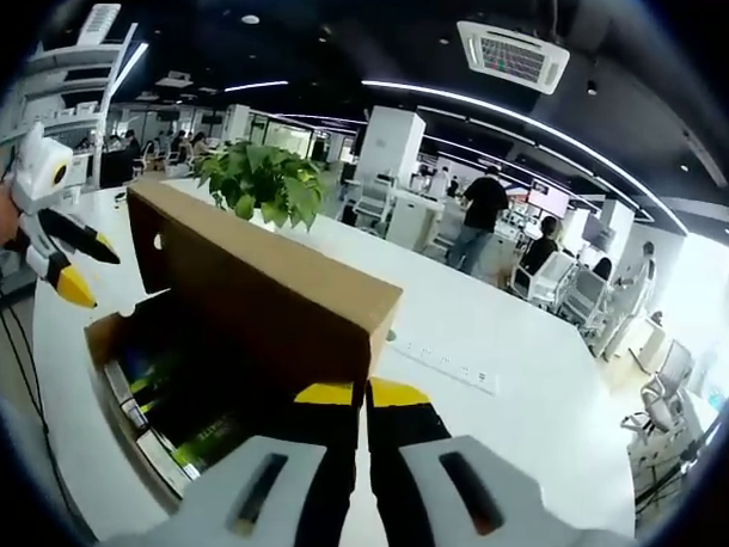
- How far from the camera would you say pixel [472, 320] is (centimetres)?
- It's about 62.2 centimetres away.
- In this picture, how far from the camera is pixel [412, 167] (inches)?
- I'd say 215.9 inches.
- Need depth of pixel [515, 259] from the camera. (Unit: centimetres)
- Approximately 256.9 centimetres.
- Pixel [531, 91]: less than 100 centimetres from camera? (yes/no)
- No
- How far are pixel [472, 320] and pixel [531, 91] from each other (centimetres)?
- ~367.0 centimetres
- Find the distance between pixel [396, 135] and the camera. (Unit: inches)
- It's roughly 194.8 inches from the lens.
